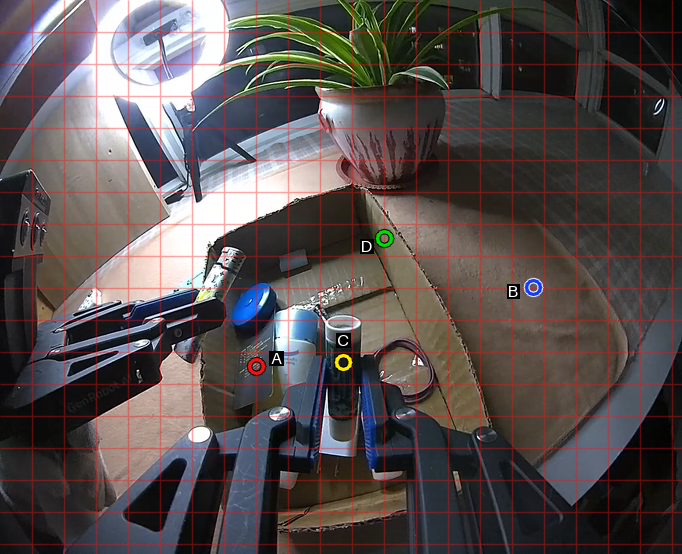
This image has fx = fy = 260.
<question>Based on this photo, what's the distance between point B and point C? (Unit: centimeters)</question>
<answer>22.6 cm</answer>
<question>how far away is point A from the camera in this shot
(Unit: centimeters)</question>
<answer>19.8 cm</answer>
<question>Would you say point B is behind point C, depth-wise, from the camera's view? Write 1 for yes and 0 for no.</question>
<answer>1</answer>
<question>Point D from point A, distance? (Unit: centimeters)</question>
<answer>15.5 cm</answer>
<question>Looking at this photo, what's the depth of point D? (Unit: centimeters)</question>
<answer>23.0 cm</answer>
